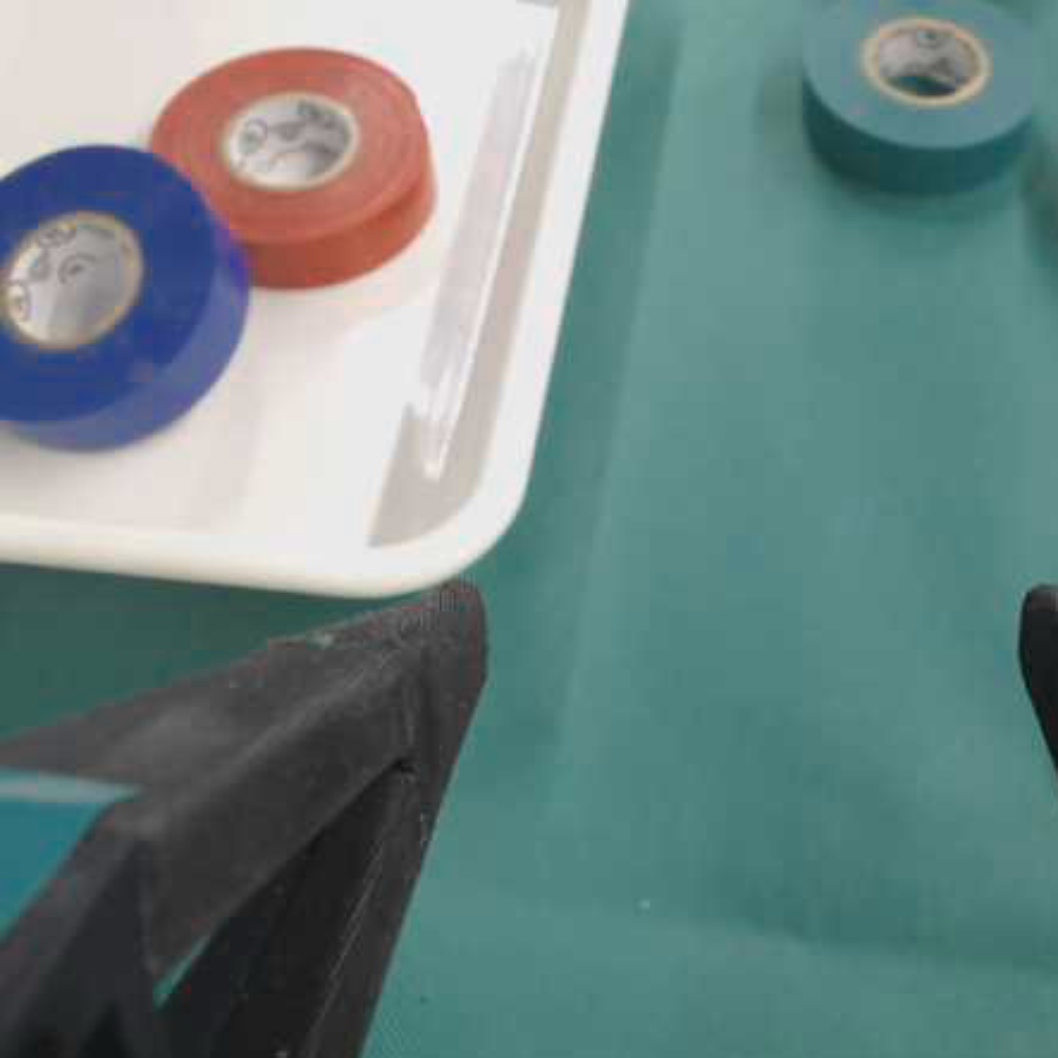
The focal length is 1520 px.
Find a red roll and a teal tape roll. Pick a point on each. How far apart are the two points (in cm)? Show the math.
Red roll: pixel (304, 142), depth: about 41.4 cm
Teal tape roll: pixel (920, 84), depth: about 45.2 cm
Difference in the image plane: about 17.5 cm
Depth difference = 45.2 - 41.4 = 3.8 cm
Straight-line distance = sqrt(difference in the image plane^2 + depth difference^2) = sqrt(17.5^2 + 3.8^2) = 17.9 cm
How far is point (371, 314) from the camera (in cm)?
39.9
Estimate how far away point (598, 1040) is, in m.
0.31
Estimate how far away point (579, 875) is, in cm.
32.4
